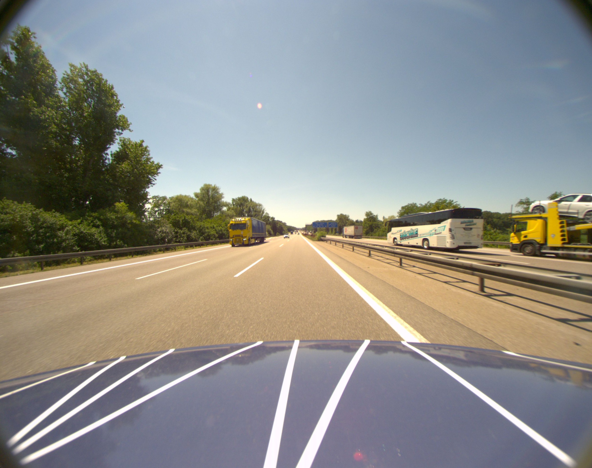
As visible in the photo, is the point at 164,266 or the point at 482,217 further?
the point at 482,217

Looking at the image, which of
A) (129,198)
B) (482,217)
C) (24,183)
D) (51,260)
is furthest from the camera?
(129,198)

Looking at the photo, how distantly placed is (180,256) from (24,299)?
35.6ft

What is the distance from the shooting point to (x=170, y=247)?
21.6 m

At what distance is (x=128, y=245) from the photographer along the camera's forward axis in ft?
62.4

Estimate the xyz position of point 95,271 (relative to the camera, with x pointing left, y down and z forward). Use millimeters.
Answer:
(10609, 1827, 10943)

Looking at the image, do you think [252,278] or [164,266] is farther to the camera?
[164,266]

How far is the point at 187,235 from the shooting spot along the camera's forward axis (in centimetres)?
2948

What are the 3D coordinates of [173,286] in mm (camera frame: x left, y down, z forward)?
(4220, 1699, 7092)

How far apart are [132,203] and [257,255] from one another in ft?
59.7

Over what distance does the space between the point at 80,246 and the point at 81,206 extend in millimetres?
7939

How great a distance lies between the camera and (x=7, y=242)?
11511 millimetres

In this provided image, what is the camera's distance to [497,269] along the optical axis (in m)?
9.04

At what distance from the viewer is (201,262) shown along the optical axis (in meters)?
13.1

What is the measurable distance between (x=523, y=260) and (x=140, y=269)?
878 inches

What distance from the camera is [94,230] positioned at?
54.4ft

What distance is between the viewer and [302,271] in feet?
29.3

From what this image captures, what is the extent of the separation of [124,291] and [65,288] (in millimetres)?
2672

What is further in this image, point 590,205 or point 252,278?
point 590,205

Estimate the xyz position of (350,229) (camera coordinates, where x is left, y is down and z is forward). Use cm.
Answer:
(-1688, -213, 6518)

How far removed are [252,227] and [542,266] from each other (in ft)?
92.0

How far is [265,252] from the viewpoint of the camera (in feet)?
61.1

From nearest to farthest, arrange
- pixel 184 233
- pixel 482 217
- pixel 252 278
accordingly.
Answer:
pixel 252 278, pixel 482 217, pixel 184 233
